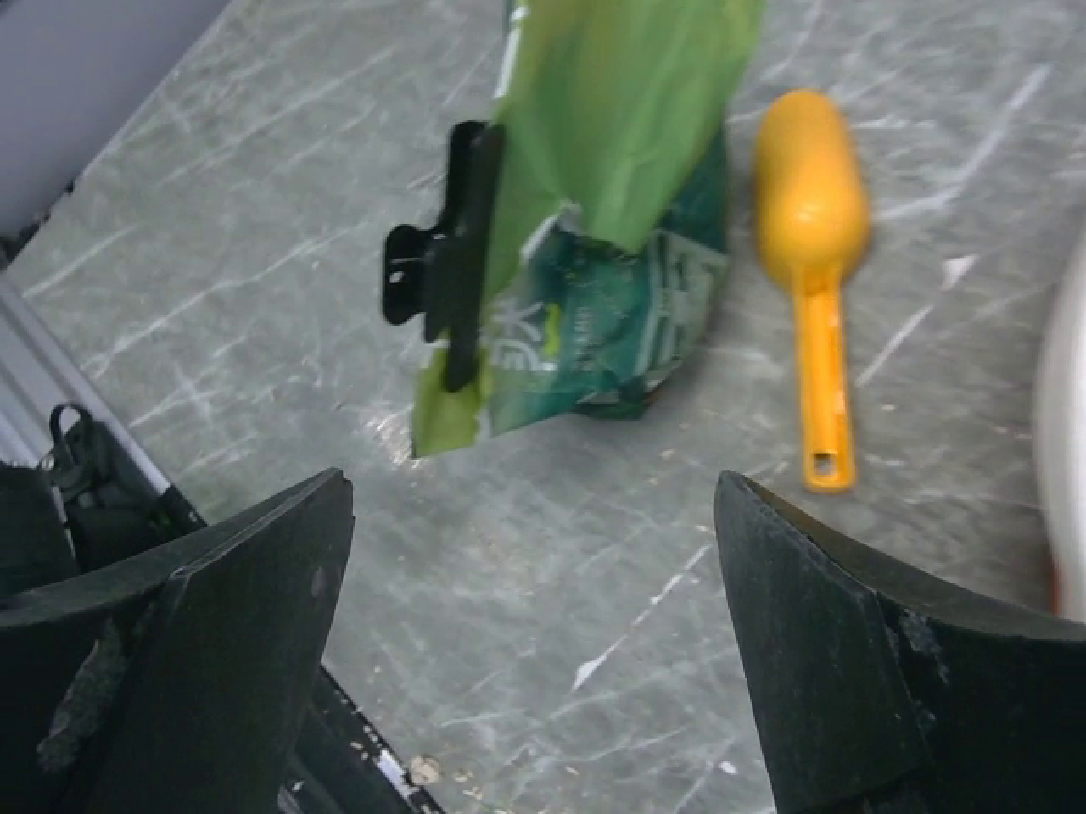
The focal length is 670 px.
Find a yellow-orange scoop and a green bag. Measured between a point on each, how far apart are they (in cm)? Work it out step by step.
Yellow-orange scoop: at (811, 216), depth ~ 34.2 cm
Green bag: at (604, 253), depth ~ 30.0 cm
Gap in the image plane ~ 11.4 cm
Depth gap = 34.2 - 30.0 = 4.2 cm
Total distance = sqrt(gap in the image plane**2 + depth gap**2) = sqrt(11.4**2 + 4.2**2) = 12.1 cm
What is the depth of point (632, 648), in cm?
36.6
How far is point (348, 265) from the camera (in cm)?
43.7
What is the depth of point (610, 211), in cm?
27.3
